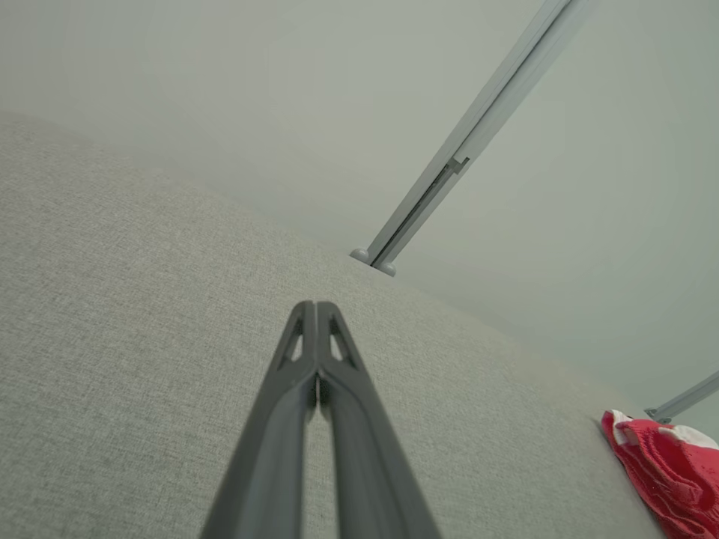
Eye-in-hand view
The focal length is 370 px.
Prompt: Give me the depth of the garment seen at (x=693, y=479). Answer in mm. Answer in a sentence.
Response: From the lens, the garment seen at (x=693, y=479) is about 362 mm away.

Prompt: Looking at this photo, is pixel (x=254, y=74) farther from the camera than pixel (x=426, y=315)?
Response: Yes.

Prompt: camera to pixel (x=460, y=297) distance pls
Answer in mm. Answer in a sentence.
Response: From the lens, pixel (x=460, y=297) is about 900 mm away.

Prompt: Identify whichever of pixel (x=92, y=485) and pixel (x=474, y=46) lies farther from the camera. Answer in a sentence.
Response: Checking pixel (x=92, y=485) against pixel (x=474, y=46), the farther from the camera turns out to be pixel (x=474, y=46).

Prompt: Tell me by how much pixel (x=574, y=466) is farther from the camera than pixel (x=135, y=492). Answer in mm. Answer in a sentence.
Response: Behind pixel (x=135, y=492), at a greater camera distance, sits pixel (x=574, y=466), by 203 mm.

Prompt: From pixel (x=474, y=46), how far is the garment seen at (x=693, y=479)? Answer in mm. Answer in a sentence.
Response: The Euclidean distance from pixel (x=474, y=46) to the garment seen at (x=693, y=479) measures 642 mm.

